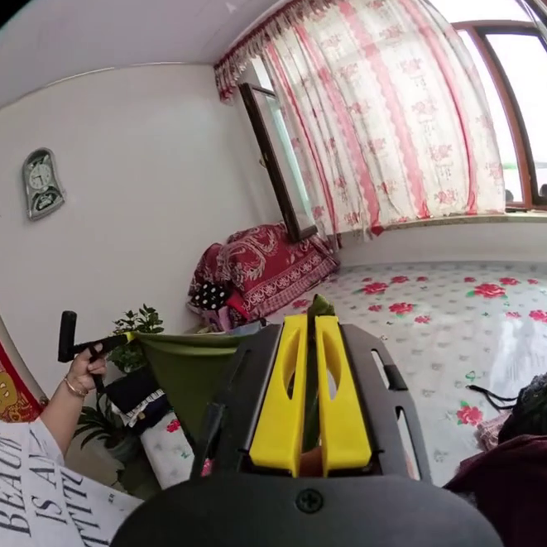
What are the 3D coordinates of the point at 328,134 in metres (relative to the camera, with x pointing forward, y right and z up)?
(2.333, 0.561, 1.553)

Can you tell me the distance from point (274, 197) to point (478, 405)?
305.8 cm

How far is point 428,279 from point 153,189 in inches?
113.55

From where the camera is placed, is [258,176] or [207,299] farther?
[258,176]

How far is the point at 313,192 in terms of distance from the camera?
271.0cm

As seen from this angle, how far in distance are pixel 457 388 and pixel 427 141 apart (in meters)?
2.135

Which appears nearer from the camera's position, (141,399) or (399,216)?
(141,399)

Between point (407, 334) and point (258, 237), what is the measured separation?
5.663 feet

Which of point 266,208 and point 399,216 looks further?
point 266,208

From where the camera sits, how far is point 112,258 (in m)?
2.061

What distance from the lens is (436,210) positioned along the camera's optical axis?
1.951 m

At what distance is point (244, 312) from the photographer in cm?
214.5

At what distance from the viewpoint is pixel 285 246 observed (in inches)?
103.29

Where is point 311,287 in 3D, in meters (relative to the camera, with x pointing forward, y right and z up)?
(2.662, 0.438, -0.156)

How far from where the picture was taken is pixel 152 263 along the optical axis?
2.316 meters

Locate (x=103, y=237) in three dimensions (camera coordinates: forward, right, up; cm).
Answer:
(199.5, -168.0, 42.3)

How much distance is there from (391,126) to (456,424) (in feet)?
8.105

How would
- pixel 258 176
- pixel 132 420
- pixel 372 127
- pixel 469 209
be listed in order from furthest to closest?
pixel 258 176 > pixel 372 127 > pixel 469 209 > pixel 132 420

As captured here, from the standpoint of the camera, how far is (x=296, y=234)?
262.5 centimetres

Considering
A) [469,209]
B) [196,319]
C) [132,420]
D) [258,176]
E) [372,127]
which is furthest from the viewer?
[258,176]

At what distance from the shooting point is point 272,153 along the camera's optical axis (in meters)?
2.349

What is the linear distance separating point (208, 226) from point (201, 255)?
34.4 centimetres

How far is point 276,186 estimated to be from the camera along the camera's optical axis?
242.8 cm
